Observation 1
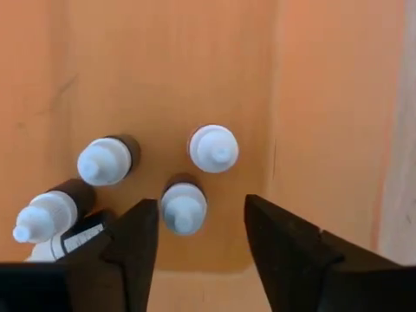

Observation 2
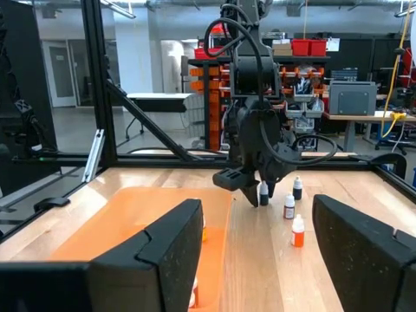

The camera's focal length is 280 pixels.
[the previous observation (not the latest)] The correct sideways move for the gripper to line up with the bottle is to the left.
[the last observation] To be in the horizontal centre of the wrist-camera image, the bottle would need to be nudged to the left.
